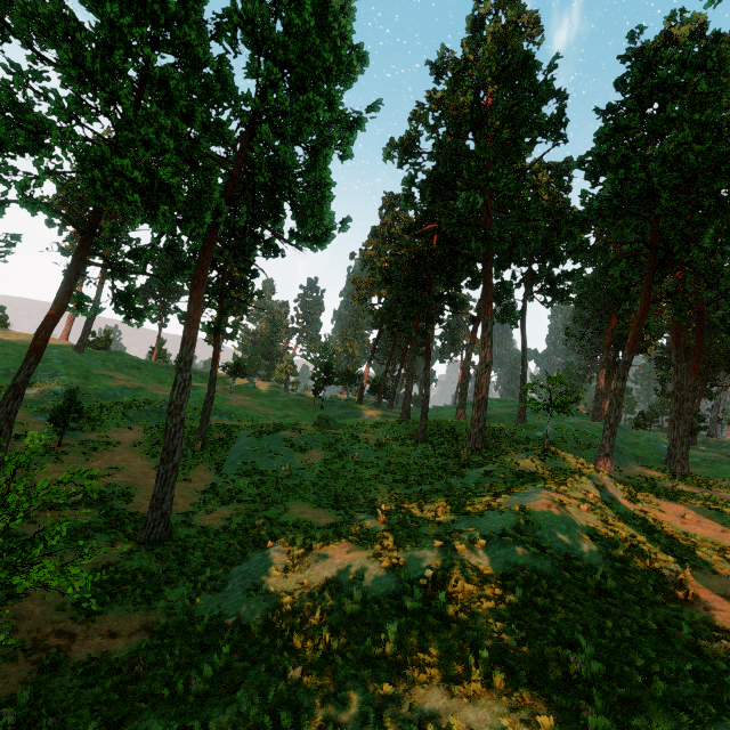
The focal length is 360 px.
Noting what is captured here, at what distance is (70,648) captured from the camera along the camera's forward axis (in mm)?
8820

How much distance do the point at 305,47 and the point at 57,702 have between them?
2147 centimetres

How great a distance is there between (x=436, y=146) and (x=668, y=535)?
30.8m

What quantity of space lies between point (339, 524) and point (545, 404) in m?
16.9

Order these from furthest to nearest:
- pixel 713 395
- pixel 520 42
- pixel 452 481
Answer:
1. pixel 713 395
2. pixel 520 42
3. pixel 452 481

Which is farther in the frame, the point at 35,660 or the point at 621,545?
the point at 621,545

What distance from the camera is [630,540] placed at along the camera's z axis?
11.7 m

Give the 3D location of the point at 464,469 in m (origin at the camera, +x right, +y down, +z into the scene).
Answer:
(6.17, 6.45, 22.56)

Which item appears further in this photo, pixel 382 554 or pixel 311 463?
pixel 311 463

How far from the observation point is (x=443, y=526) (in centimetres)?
1388

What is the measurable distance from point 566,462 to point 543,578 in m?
13.4

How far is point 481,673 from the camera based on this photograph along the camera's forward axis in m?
6.22

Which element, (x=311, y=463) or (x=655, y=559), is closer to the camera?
(x=655, y=559)

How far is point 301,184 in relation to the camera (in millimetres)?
17422

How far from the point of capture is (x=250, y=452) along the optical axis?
24531 mm

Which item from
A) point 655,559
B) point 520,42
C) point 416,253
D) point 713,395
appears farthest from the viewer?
point 713,395

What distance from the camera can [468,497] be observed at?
16.6 m

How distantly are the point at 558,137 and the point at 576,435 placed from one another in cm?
2613

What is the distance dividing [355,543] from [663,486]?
22.4 metres

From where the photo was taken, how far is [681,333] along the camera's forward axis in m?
33.1

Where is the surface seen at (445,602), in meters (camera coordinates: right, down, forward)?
(1.87, 5.54, 8.51)

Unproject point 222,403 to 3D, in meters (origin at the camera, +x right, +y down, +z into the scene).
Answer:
(-15.50, 4.17, 39.84)

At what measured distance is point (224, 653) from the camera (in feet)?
26.0
